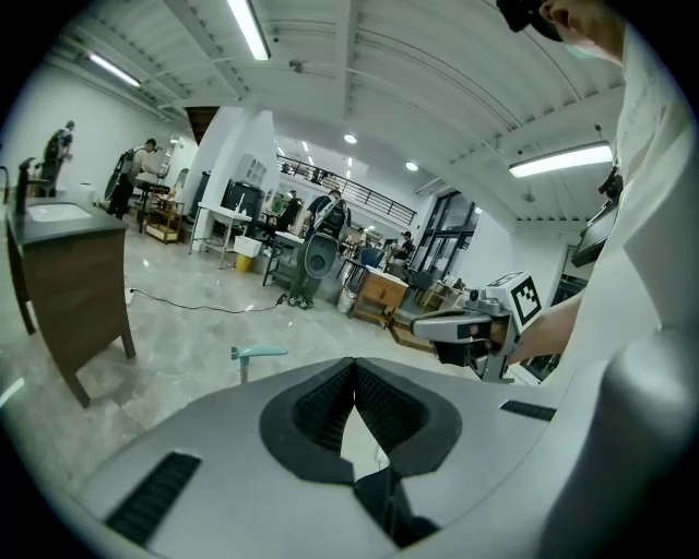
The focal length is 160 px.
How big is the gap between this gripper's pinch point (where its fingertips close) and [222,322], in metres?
1.514

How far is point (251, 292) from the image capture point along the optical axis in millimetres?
1813

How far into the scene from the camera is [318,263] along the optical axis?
6.007 ft

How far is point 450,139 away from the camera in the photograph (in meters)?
1.663

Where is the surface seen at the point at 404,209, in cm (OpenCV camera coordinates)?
(183.6, -231.8, 520.7)

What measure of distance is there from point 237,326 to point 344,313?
4.808 feet

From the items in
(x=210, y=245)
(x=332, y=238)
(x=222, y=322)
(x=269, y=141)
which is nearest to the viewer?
(x=222, y=322)

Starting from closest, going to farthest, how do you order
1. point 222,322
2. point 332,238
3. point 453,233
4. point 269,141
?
point 222,322 < point 332,238 < point 269,141 < point 453,233

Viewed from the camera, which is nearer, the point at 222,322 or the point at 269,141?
the point at 222,322

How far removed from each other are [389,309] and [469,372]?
157.5cm

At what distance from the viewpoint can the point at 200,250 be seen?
2.101 m

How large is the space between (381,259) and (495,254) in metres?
2.511

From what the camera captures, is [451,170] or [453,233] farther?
[453,233]

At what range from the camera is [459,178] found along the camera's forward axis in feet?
7.261

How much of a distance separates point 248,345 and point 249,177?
13.682 feet

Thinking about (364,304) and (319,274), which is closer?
(319,274)

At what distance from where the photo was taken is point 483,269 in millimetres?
3065

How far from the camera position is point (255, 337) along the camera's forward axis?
1.178 meters

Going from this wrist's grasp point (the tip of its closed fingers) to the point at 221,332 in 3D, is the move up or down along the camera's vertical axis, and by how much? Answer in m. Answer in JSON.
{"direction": "down", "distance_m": 0.367}

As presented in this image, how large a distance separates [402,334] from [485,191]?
281.6 cm

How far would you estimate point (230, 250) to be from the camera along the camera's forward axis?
209.1 cm

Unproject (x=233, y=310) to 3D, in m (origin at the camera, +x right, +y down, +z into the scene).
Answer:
(-1.094, 0.311, 1.343)

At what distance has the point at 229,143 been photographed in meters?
1.747

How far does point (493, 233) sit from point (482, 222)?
55.6 centimetres

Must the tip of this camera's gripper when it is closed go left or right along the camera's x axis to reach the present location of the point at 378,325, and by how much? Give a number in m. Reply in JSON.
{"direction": "right", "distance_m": 0.417}

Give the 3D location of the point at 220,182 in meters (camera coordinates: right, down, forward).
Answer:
(-1.989, -1.450, 1.933)

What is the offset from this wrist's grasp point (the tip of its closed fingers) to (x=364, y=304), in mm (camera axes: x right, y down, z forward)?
(212, 367, 2464)
